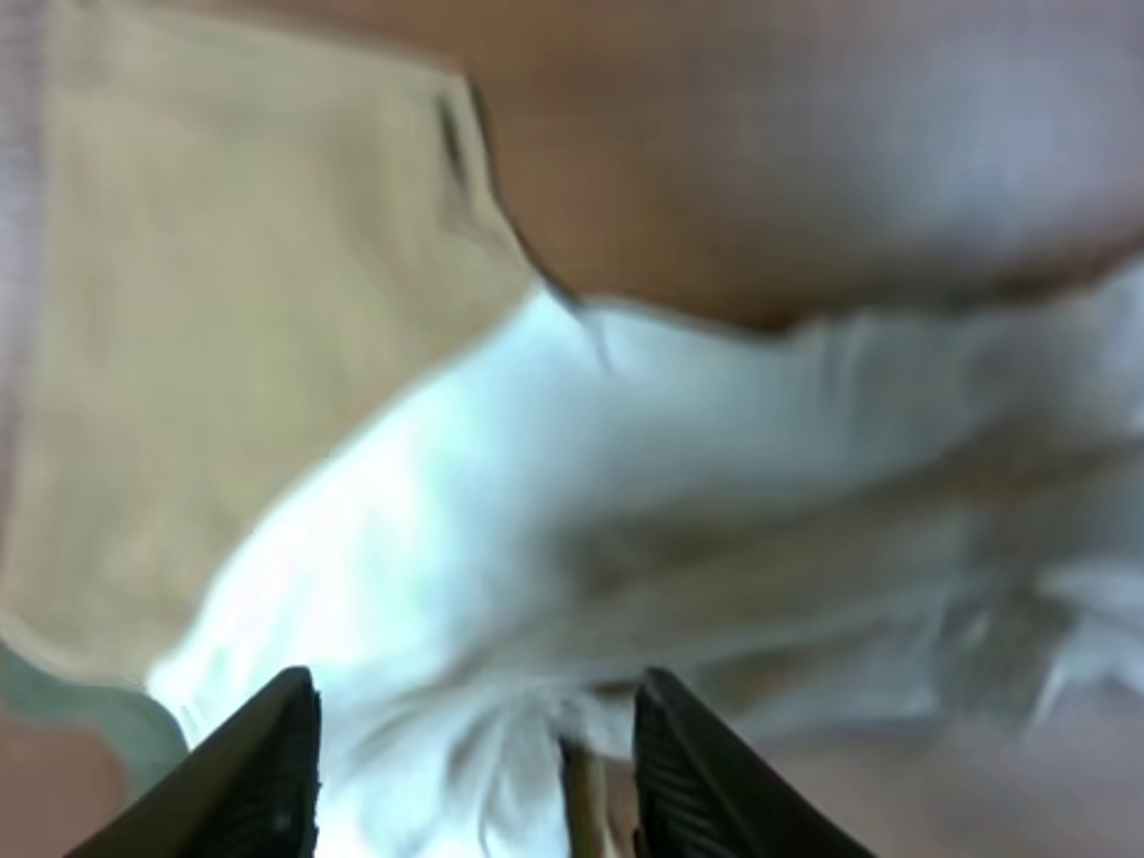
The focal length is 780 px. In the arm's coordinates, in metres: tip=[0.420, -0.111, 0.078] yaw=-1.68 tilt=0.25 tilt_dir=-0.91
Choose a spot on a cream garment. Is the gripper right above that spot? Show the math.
Cream garment: at (844, 515)
Where the gripper would land: (411, 469)
Gap right in the image ≈ 0.116 m
Gap up in the image ≈ -0.019 m
Image right, in the arm's axes = (cos(yaw), sin(yaw)) = (cos(-1.68), sin(-1.68)) = (-0.109, -0.994)
Image up, in the arm's axes = (-sin(yaw), cos(yaw)) = (0.994, -0.109)
Move = gap right × image right + gap up × image up = 0.116 × (-0.109, -0.994) + (-0.019) × (0.994, -0.109) = (-0.032, -0.113) m
Target = tip + move = (0.420, -0.111) + (-0.032, -0.113) = (0.388, -0.224) m
Distance to move = √((-0.032)² + (-0.113)²) = 0.117 m
Lined up (within 0.02 m)? 0.117 ≥ 0.02, so no
